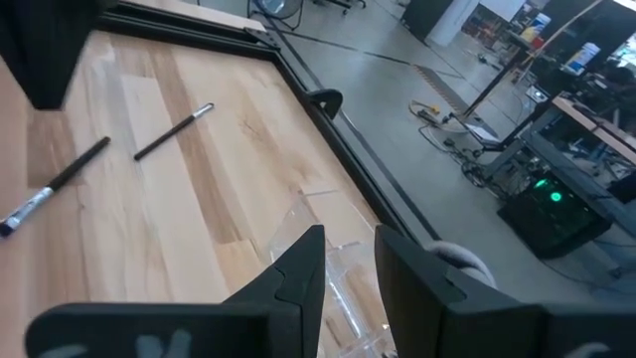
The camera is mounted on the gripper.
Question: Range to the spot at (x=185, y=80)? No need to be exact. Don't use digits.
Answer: four hundred fifty-eight millimetres

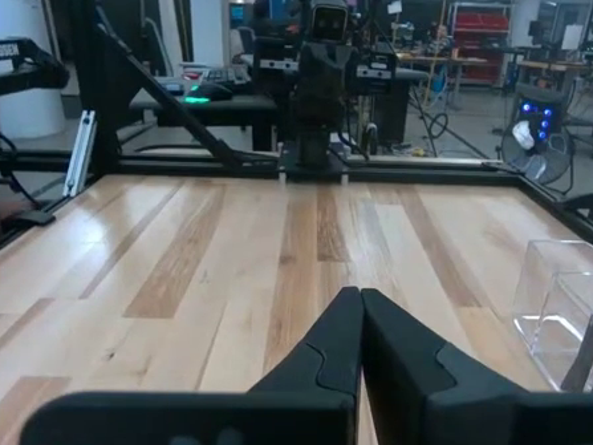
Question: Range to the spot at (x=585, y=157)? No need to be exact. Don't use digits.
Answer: three thousand eight hundred fifteen millimetres

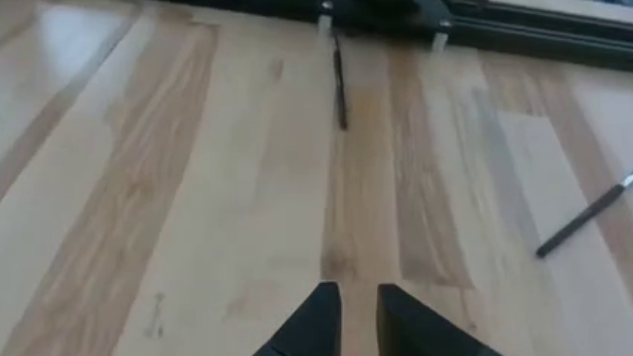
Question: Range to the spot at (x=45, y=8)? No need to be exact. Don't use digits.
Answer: four hundred twenty-two millimetres

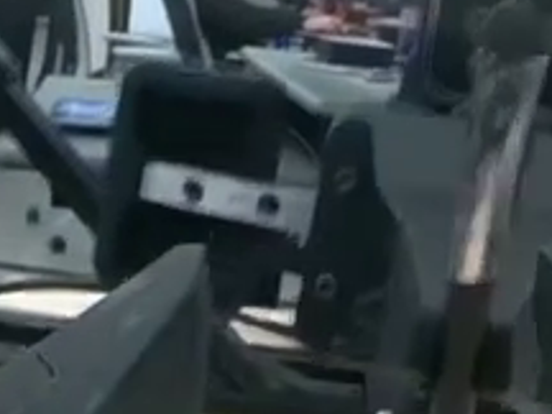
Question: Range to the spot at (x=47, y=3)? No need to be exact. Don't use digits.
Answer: three thousand four hundred eighty-five millimetres

